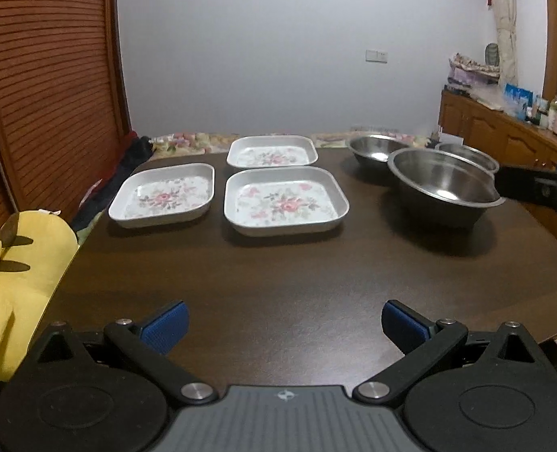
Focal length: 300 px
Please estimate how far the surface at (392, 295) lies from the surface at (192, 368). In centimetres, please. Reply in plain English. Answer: Between the surface at (392, 295) and the surface at (192, 368), the distance is 18.4 centimeters.
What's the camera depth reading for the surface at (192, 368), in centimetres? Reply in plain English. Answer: In this image, the depth of the surface at (192, 368) is roughly 20.2 centimeters.
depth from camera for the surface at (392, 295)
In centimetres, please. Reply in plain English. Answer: From where the picture was taken, the surface at (392, 295) is about 25.6 centimeters away.
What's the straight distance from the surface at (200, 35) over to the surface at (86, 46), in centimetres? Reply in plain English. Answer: As the crow flies, the surface at (200, 35) to the surface at (86, 46) is 119.5 centimeters.
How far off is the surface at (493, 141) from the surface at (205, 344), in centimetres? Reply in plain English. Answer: The direct distance between the surface at (205, 344) and the surface at (493, 141) works out to 195.0 centimeters.
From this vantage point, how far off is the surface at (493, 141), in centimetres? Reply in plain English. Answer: The surface at (493, 141) has a depth from the camera of 144.7 centimeters.
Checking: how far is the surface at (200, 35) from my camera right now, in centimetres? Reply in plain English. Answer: The picture puts the surface at (200, 35) at a depth of 176.8 centimeters.
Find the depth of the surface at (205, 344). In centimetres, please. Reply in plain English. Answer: The surface at (205, 344) appears at a camera distance of 22.0 centimeters.
